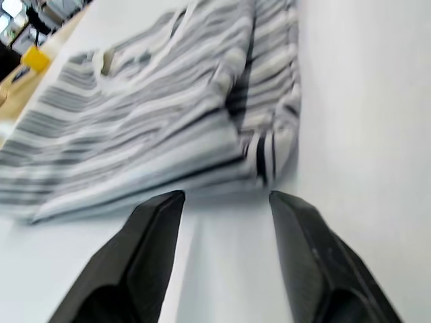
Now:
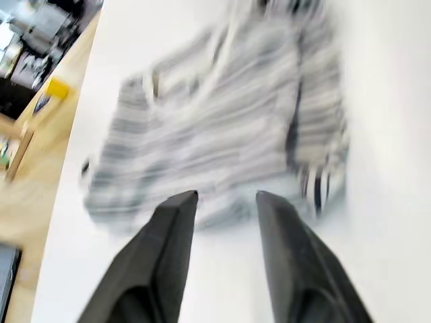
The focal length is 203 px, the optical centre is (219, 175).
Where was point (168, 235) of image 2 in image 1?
on the gripper
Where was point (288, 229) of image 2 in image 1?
on the gripper
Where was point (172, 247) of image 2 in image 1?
on the gripper
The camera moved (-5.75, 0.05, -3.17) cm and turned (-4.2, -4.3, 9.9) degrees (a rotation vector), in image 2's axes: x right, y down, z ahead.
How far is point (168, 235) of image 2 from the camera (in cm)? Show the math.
Match in image 1: it moves with the camera, so can't triangulate
Depth by eye ~ 6.4 cm
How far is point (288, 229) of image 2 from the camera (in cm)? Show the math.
Match in image 1: it moves with the camera, so can't triangulate
Depth by eye ~ 6.7 cm
